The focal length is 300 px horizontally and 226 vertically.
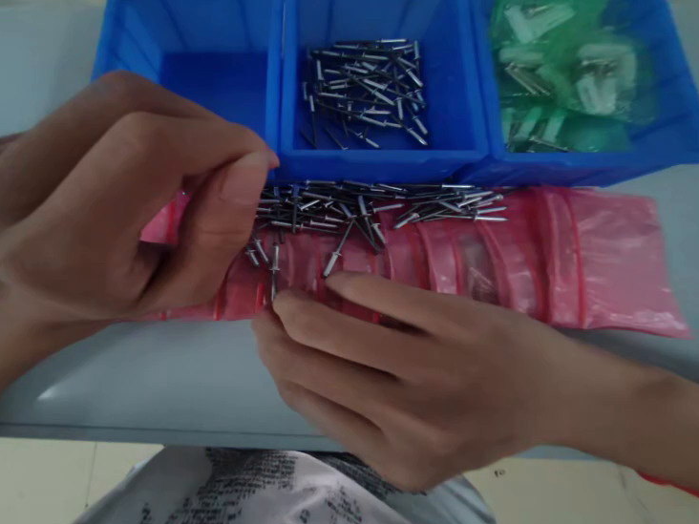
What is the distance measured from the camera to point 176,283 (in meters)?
0.085

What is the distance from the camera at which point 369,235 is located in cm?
17.3

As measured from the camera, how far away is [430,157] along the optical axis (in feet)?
0.470

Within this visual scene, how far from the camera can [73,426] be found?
15.5cm

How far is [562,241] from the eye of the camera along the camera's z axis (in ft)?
0.594

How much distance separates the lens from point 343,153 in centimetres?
13.8

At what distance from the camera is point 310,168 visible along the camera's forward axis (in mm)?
171

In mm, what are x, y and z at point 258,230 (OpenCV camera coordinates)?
(-52, -24, 165)

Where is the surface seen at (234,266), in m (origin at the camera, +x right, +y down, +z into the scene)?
(-0.061, 0.003, 0.152)

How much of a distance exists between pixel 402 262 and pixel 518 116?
11.9cm

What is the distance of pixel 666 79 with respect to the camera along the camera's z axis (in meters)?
0.167

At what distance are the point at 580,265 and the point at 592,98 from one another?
108mm

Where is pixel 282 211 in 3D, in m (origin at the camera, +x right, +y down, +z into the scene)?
(-0.040, -0.039, 0.168)

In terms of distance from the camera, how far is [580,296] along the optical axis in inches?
7.06
